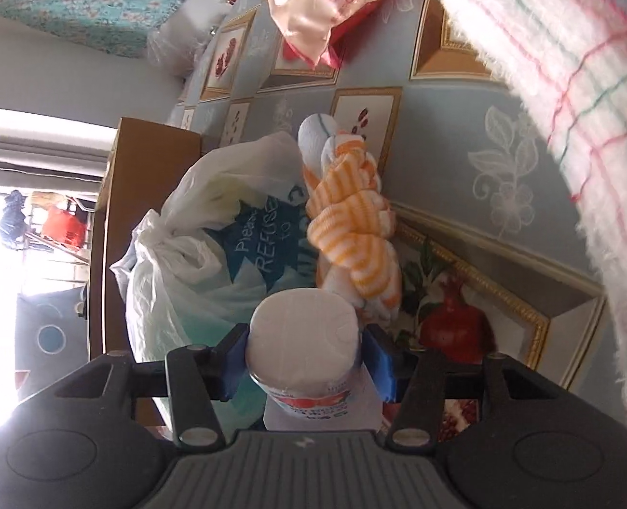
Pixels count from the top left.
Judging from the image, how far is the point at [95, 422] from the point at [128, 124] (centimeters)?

46.8

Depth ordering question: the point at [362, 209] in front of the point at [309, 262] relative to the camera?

yes

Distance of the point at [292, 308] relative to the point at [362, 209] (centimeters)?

7.1

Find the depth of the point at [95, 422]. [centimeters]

5.5

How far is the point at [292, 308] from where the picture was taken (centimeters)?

12.6

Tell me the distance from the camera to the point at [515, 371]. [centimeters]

7.6

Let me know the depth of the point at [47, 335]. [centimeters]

207.8

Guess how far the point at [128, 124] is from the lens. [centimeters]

41.8

